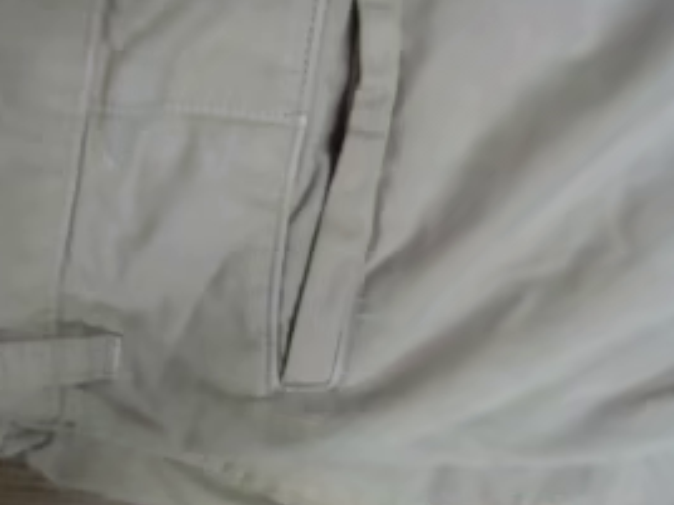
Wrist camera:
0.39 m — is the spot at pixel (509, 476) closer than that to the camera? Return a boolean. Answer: True
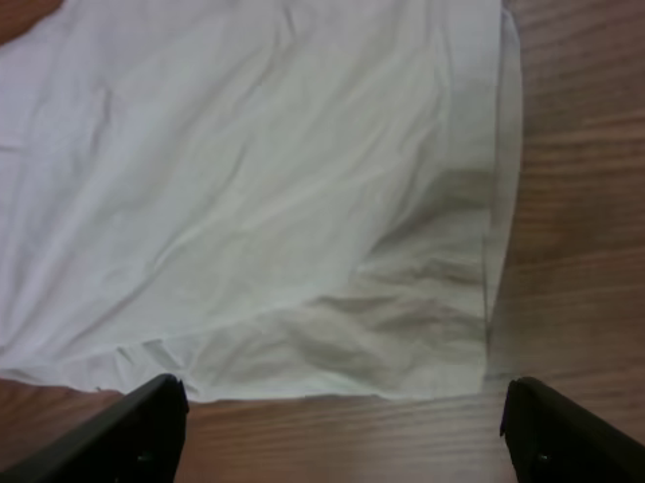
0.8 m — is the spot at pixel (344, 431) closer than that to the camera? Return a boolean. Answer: True
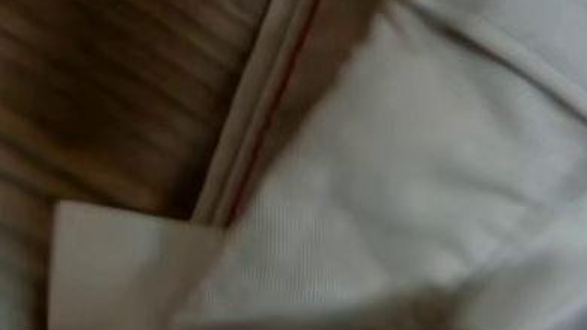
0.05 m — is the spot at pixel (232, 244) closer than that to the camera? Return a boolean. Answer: False
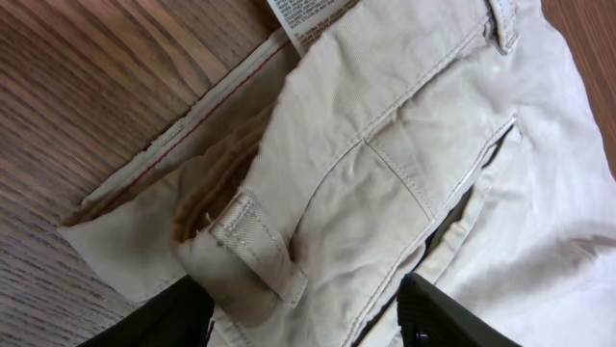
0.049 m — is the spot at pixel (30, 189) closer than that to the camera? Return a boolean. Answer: False
